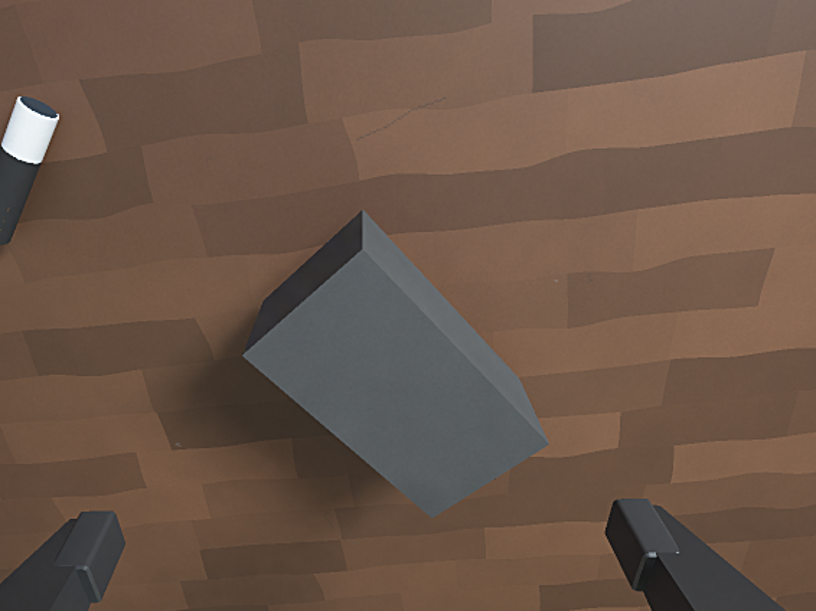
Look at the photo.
The sideways correction needed to align the end effector with the battery near (x=15, y=170) is 3.8 inches left.
The gripper is lined up with the block near (x=394, y=369) once it moves 0.4 inches right and 0.3 inches up.
In the gripper's frame, the battery near (x=15, y=170) sits relative to its pointing line, up or down, at 2.2 inches up.
The three-part move needed to put the fingertips on the surface at (x=165, y=198) is 2.3 inches left, 1.8 inches up and 3.4 inches forward.
The along-axis distance from the fingertips to the block near (x=394, y=369) works out to 1.8 inches.
Horizontally, the surface at (x=219, y=493) is offset from the gripper to the left.
Ignoring sideways offset, the battery near (x=15, y=170) is ahead of the fingertips along the approach axis by 3.0 inches.
